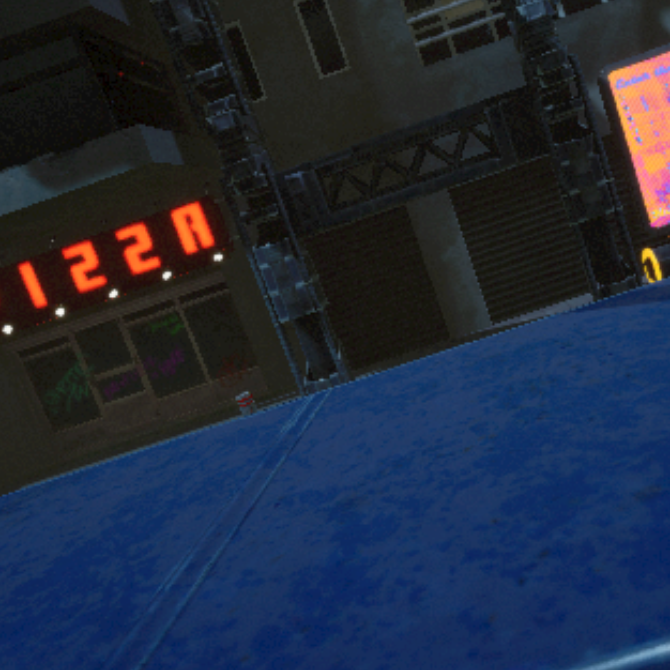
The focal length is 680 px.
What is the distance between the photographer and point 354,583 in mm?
711

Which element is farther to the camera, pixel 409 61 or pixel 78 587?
pixel 409 61

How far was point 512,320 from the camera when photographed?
11.7 meters

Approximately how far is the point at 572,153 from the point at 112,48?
6741 millimetres

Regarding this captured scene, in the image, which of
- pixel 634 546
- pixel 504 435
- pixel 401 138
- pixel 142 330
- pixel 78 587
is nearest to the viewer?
pixel 634 546

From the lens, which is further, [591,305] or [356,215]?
[356,215]

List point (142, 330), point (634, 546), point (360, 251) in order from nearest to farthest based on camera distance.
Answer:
point (634, 546), point (360, 251), point (142, 330)

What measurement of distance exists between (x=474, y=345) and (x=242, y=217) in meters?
8.82

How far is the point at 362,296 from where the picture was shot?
40.3 ft

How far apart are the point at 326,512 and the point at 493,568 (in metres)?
0.34

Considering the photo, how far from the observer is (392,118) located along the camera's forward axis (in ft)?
37.7

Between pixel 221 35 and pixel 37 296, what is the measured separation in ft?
18.9

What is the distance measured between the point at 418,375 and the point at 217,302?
1186cm

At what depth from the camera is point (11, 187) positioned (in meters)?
9.72

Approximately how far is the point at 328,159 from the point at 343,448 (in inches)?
364

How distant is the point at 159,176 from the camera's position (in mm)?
10562

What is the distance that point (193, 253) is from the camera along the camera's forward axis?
12.3m

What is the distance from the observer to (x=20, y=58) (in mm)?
9729

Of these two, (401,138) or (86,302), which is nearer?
(401,138)

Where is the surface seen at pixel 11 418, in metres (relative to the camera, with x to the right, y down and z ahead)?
(-5.72, 1.49, 13.87)

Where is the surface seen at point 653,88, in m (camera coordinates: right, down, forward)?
(5.34, -4.12, 10.55)

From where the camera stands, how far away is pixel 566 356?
3.92 ft

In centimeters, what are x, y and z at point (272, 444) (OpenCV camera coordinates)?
(-11, 21, 139)
